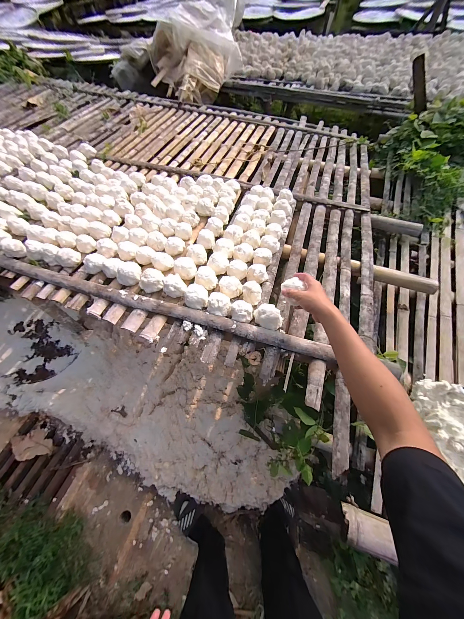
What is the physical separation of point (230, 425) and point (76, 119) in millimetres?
2167

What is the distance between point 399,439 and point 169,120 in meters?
2.01

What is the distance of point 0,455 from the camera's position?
1104 millimetres

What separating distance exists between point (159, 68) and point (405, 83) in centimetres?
191.4

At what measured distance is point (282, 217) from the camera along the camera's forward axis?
0.90m

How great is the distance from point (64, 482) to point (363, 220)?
6.094 ft

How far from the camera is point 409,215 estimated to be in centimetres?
106.5

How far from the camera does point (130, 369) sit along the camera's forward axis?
1181 mm

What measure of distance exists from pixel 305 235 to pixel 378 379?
705 mm

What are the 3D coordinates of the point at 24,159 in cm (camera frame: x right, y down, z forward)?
(-108.5, -78.4, 113.9)

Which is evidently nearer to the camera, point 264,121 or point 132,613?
point 132,613

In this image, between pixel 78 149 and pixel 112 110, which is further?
pixel 112 110

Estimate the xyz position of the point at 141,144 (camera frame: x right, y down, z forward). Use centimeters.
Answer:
(-55.2, -100.2, 132.5)

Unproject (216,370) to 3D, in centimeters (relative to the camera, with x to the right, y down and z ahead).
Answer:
(-8.4, 32.3, 115.8)

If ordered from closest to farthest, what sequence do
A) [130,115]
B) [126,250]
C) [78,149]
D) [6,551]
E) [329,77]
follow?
[126,250] → [6,551] → [78,149] → [130,115] → [329,77]

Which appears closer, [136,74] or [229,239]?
[229,239]

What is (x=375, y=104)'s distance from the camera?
1559 mm

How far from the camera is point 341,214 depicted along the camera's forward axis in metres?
0.99

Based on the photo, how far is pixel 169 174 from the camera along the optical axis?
1.14 m

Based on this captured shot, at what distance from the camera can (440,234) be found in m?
1.01

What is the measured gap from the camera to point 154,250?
2.697 feet

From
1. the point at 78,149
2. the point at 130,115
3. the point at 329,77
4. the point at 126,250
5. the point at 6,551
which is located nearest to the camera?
the point at 126,250

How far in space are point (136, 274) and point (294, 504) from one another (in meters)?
1.28
